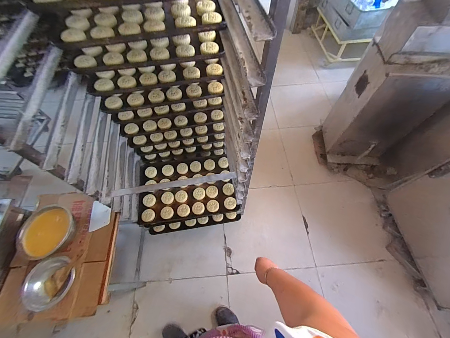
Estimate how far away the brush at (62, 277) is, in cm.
79.6
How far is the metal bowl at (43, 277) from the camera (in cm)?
79.3
